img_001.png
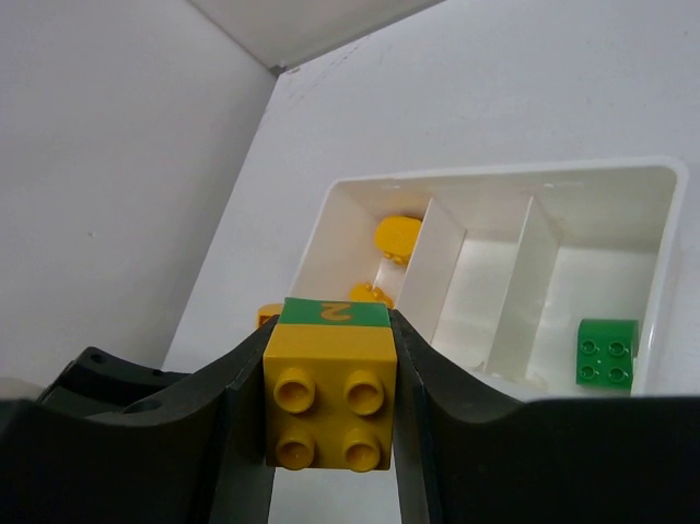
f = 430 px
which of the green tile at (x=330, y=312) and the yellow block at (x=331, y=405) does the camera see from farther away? The green tile
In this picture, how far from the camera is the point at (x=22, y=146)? About 62.6 centimetres
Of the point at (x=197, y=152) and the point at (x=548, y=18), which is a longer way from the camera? The point at (x=197, y=152)
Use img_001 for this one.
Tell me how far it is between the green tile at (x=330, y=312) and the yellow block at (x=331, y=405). About 3.0 centimetres
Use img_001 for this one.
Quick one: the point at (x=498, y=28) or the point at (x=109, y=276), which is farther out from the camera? The point at (x=109, y=276)
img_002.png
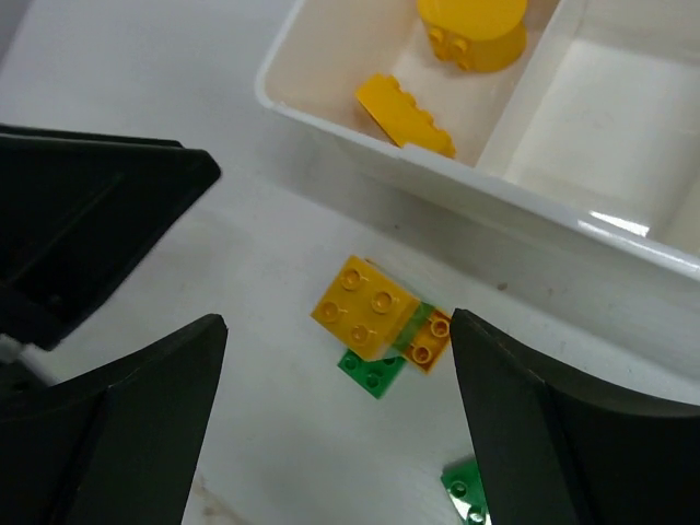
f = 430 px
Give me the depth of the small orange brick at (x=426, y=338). About 21.8 centimetres
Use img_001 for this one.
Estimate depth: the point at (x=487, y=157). About 41.9 centimetres
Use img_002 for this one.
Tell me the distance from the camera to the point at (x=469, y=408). About 12.8 centimetres
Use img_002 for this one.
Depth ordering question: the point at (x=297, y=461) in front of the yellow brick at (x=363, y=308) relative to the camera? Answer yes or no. No
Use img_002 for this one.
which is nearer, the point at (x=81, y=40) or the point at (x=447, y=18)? The point at (x=447, y=18)
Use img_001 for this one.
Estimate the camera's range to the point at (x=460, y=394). About 7.7 centimetres
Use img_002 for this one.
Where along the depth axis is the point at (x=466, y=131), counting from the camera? About 25.3 centimetres
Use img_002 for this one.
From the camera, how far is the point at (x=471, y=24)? About 22.9 centimetres
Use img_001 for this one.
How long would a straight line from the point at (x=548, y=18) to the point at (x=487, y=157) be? About 16.2 centimetres
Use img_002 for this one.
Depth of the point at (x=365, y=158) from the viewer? About 21.1 centimetres
